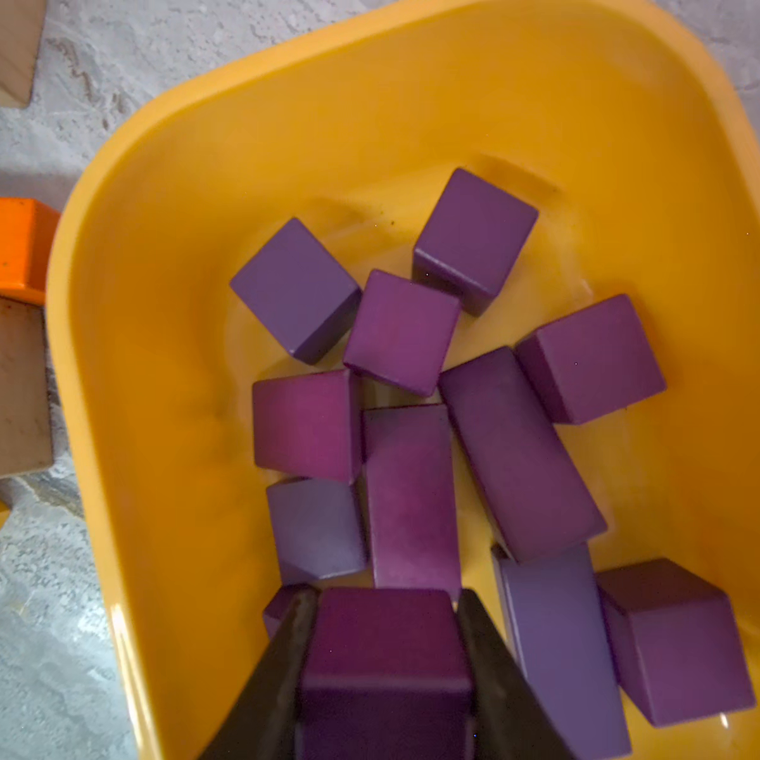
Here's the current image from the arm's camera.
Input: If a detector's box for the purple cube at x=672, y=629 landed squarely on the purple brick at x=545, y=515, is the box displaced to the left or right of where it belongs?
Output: left
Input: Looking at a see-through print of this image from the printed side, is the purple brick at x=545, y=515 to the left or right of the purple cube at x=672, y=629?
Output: left
